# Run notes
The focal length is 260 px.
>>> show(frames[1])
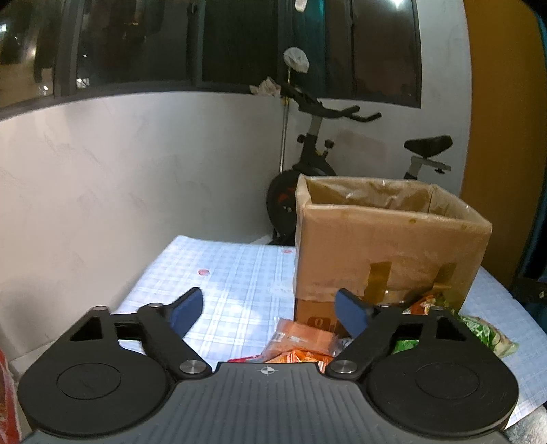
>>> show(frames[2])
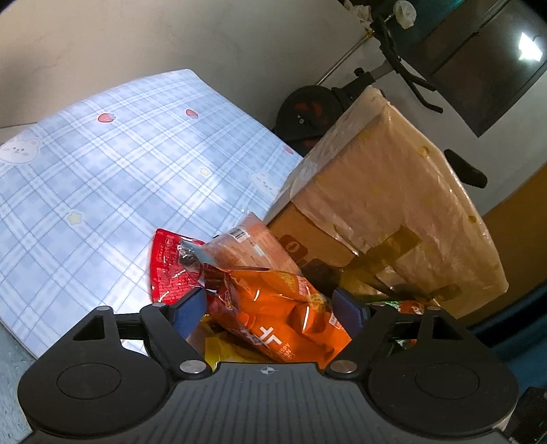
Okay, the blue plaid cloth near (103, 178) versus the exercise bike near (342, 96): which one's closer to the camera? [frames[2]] In the comparison between the blue plaid cloth near (103, 178) and the exercise bike near (342, 96), the closer to the camera is the blue plaid cloth.
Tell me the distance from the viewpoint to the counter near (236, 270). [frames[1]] The counter near (236, 270) sits 602 millimetres from the camera.
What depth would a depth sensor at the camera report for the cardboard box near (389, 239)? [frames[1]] The z-distance from the camera to the cardboard box near (389, 239) is 255 millimetres.
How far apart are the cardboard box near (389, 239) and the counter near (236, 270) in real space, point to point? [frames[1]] From the cardboard box near (389, 239) to the counter near (236, 270) it is 413 millimetres.
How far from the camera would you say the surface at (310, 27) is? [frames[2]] The camera is separated from the surface at (310, 27) by 1008 millimetres.
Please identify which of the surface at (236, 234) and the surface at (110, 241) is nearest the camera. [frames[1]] When the surface at (236, 234) and the surface at (110, 241) are compared by distance to the camera, the closer is the surface at (110, 241).
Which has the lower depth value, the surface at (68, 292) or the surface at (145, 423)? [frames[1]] Depth-wise, of the surface at (68, 292) and the surface at (145, 423), the nearer is the surface at (145, 423).
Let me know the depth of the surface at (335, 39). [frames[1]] The distance from the camera to the surface at (335, 39) is 1383 millimetres.
